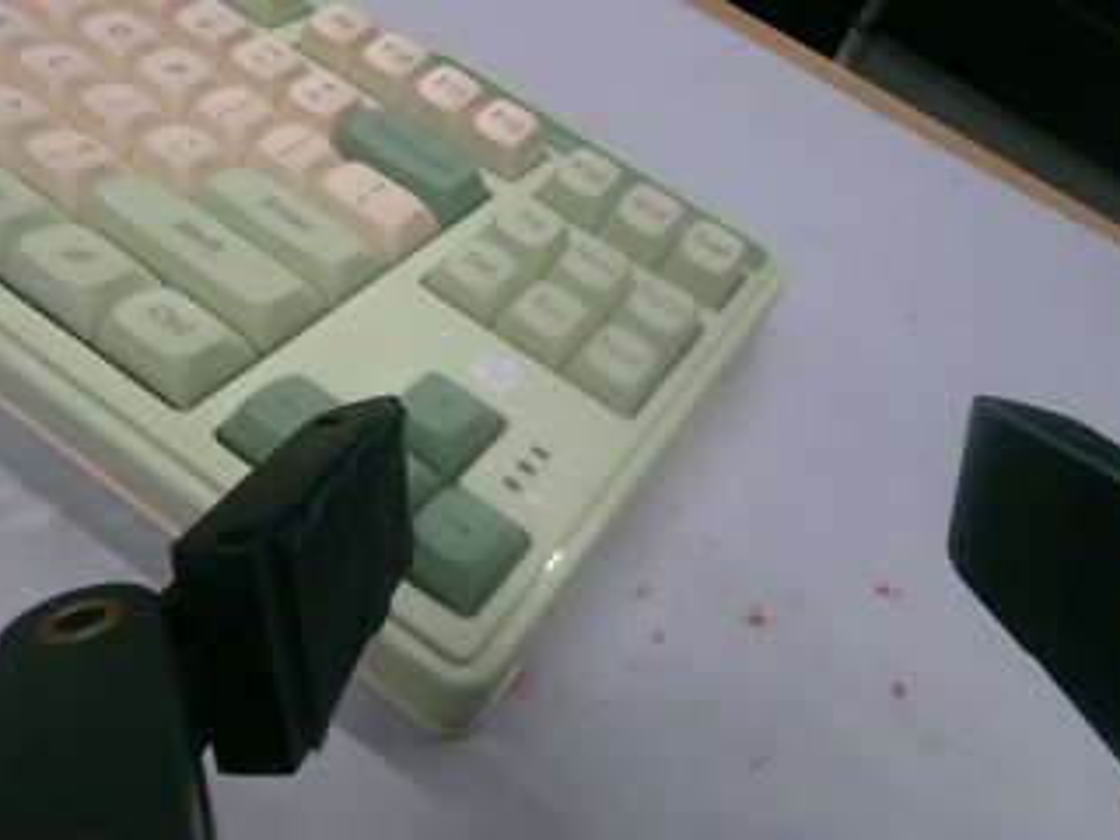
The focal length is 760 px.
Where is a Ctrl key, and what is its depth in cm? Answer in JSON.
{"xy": [162, 337], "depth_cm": 13.8}
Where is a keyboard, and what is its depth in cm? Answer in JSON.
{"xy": [239, 218], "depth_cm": 16.3}
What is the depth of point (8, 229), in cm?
14.4
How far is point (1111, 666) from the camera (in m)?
0.07
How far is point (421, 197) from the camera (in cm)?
18.5
